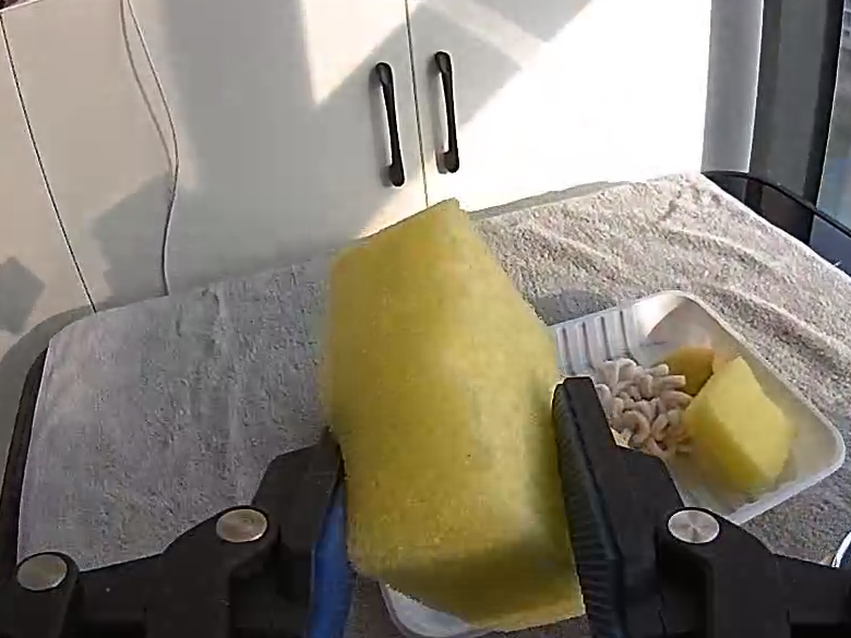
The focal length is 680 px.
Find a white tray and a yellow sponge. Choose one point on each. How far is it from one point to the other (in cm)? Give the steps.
White tray: at (646, 329), depth ≈ 48.5 cm
Yellow sponge: at (441, 369), depth ≈ 9.4 cm
Gap in the image plane ≈ 15.1 cm
Depth gap = 48.5 - 9.4 = 39.1 cm
Total distance = √(gap in the image plane² + depth gap²) = √(15.1² + 39.1²) = 41.9 cm
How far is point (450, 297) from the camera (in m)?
0.10
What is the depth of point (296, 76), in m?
0.62
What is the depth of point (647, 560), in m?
0.07
